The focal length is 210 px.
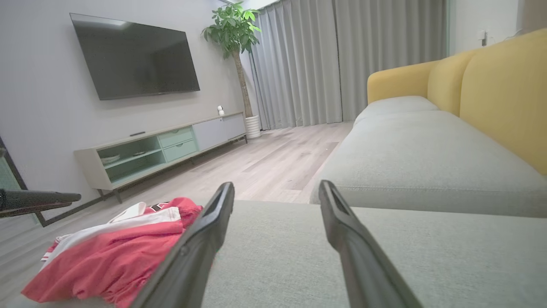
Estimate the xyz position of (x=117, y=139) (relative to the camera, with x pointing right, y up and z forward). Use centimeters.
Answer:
(-152.2, 30.4, 201.5)

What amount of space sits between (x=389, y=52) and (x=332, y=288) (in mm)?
3704

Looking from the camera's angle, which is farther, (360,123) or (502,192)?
(360,123)

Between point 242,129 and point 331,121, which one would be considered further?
point 331,121

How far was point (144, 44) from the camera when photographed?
216.1 cm

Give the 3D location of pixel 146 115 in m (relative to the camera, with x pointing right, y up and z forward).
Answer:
(-1.386, 0.605, 2.267)

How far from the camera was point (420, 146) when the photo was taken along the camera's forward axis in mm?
672

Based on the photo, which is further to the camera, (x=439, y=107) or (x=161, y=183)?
(x=161, y=183)

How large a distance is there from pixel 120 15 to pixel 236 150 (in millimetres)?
1861

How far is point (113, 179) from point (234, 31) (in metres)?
2.59

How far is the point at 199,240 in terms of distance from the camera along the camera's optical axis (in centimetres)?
7.5

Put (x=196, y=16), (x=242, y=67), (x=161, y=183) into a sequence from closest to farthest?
(x=161, y=183)
(x=196, y=16)
(x=242, y=67)

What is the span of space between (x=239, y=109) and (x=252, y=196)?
8.623ft

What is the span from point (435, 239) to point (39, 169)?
2.38 meters

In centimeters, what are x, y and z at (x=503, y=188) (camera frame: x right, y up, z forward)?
(49.5, -3.9, 43.1)

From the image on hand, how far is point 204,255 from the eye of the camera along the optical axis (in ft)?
0.24

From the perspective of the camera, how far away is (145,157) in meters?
2.05

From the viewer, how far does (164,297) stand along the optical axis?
0.06m

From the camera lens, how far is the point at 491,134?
788 millimetres

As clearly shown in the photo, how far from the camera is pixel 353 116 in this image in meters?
3.52

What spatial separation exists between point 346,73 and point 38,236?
13.164 feet

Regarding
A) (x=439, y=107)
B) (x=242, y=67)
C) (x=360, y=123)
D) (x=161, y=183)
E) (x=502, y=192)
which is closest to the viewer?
(x=502, y=192)

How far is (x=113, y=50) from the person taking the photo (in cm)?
190.3
